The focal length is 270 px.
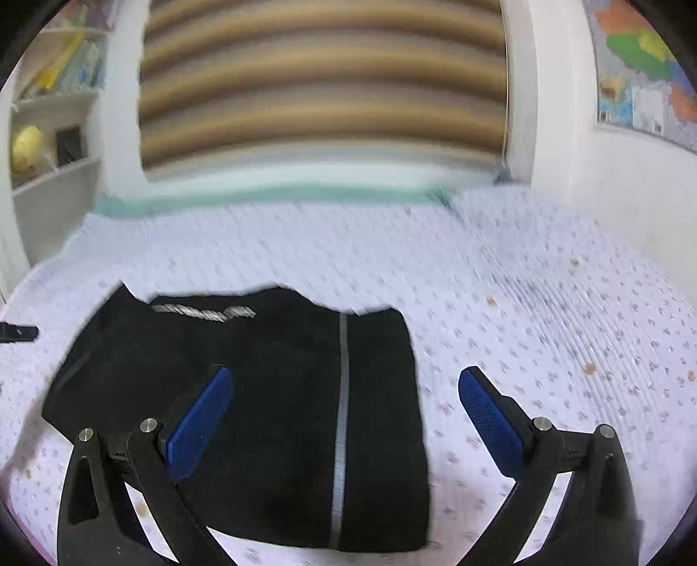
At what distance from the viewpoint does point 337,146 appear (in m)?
0.806

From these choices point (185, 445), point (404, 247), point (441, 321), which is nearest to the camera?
point (185, 445)

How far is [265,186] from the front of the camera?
2.956 ft

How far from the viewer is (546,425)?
0.066 m

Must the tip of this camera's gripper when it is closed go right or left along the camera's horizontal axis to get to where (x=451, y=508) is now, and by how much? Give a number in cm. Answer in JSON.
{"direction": "right", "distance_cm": 10.1}

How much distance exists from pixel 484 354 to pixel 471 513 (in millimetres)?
229

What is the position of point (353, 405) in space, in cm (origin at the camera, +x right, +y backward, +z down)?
(0.8, -28.1, 10.9)

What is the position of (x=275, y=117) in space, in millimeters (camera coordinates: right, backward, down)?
(-237, -734, -617)

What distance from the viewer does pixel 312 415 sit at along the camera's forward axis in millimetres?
262

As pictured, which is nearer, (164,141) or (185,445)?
(185,445)

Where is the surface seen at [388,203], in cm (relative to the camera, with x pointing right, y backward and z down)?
(13.3, -83.2, -32.0)

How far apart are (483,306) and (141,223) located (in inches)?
42.99

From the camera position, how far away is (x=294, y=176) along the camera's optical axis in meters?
0.884

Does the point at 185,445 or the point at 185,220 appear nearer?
the point at 185,445

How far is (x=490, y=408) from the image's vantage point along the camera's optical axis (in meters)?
0.084

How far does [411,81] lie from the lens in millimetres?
661

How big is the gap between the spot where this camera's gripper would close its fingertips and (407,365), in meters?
0.220

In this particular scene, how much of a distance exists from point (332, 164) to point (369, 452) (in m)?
0.886

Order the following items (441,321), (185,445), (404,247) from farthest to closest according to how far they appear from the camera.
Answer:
(404,247), (441,321), (185,445)

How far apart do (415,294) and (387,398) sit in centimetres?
24.2

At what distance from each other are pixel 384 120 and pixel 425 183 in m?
0.271

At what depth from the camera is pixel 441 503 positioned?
203 mm

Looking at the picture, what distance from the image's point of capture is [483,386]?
93 mm

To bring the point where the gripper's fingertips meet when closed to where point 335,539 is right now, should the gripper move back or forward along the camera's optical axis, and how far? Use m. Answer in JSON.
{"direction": "forward", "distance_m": 0.037}

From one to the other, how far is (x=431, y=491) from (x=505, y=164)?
1002 millimetres

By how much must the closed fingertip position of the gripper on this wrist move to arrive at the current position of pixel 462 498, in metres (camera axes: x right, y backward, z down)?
(0.115, -0.075, 0.158)

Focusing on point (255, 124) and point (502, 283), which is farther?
point (255, 124)
